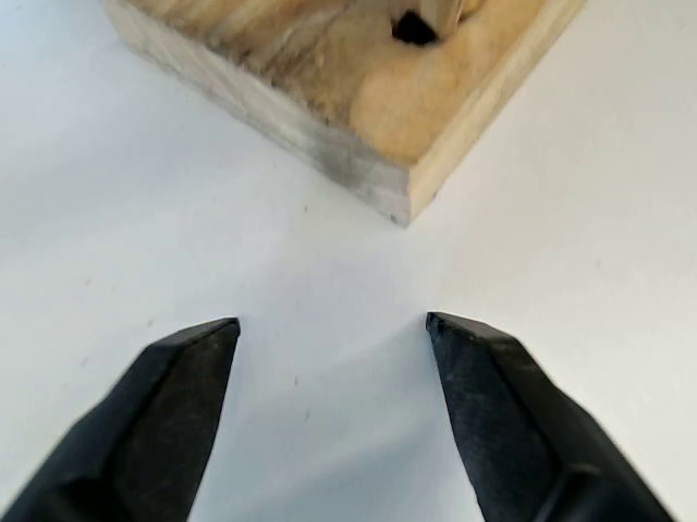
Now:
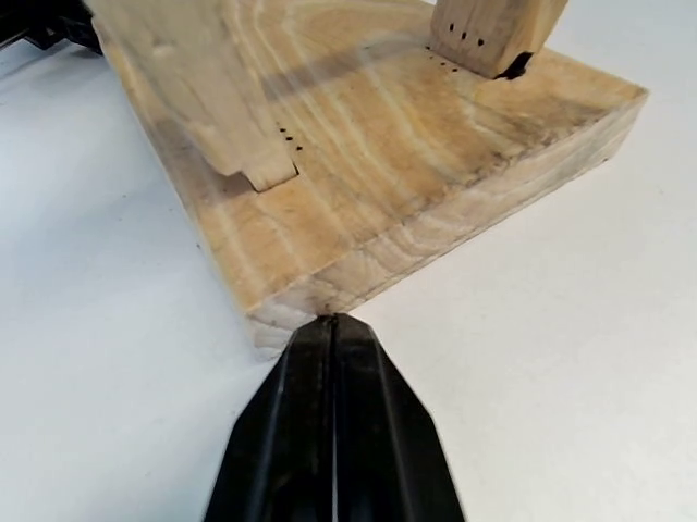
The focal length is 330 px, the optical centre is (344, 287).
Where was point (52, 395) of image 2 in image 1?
[128, 140]
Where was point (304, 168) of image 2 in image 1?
out of view
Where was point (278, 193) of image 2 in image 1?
out of view
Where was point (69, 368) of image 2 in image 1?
[138, 121]
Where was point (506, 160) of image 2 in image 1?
moved
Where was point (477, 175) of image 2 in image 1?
moved
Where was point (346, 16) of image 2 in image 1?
out of view
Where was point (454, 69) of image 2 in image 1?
out of view
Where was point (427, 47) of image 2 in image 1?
out of view
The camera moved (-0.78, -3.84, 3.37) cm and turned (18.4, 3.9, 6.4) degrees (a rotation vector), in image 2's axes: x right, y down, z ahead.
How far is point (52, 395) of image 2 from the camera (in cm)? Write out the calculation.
Match in image 1: (128, 140)
Lens distortion: small
Without the rotation = (128, 140) rotated by (-18.4, -3.9, -6.4) degrees = (103, 275)
Disparity in y = 275 - 395 = -120 px
Pixels from centre = 275 - 287 = -12 px
Depth = (focal length * move down - pixels from centre * move ahead) / disparity = (330 * (-3.84) - (-12) * 3.37) / (-120) = (-1267.2 - (-40.44)) / (-120) = -1226.76 / (-120) = 10.2 cm
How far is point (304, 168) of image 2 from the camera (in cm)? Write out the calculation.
Match in image 1: out of view, so can't triangulate
Depth: about 10.9 cm
